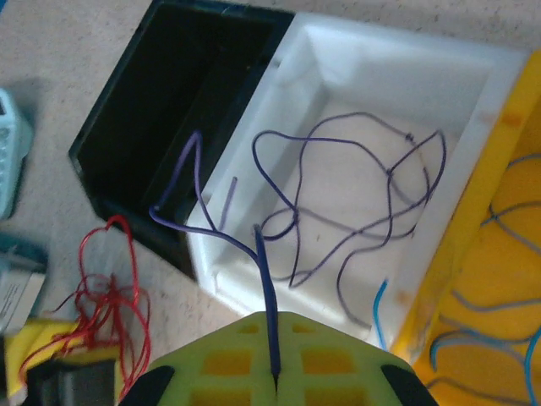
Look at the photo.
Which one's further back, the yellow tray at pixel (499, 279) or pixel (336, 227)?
Looks like pixel (336, 227).
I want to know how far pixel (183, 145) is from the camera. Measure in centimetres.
About 29.7 centimetres.
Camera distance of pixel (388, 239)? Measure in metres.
0.219 metres.
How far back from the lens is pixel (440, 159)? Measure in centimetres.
Roughly 21.9 centimetres from the viewpoint.
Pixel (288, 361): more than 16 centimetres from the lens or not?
Nope.
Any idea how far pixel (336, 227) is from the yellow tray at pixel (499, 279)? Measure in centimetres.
It's about 10.0 centimetres.
